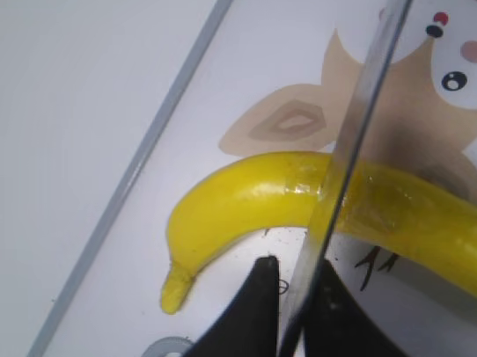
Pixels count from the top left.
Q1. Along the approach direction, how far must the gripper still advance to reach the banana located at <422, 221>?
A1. 51mm.

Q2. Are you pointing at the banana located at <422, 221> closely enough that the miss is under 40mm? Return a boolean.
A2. False

